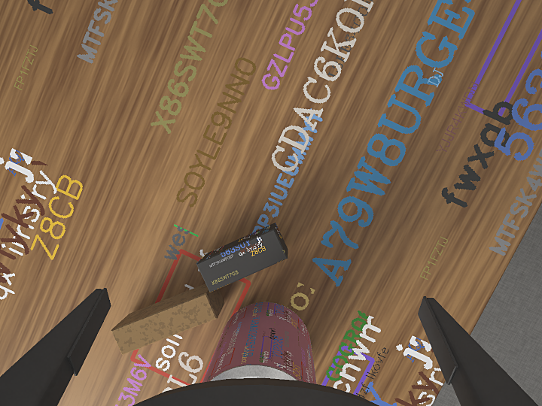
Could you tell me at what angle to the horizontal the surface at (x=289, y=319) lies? Around 90°
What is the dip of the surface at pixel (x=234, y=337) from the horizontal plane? Around 90°
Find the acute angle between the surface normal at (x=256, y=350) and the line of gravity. Around 90°
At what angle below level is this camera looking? Around 85°
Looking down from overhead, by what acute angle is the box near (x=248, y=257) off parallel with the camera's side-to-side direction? Around 25°
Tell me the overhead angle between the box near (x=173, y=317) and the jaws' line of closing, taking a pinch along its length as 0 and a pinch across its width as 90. Around 24°
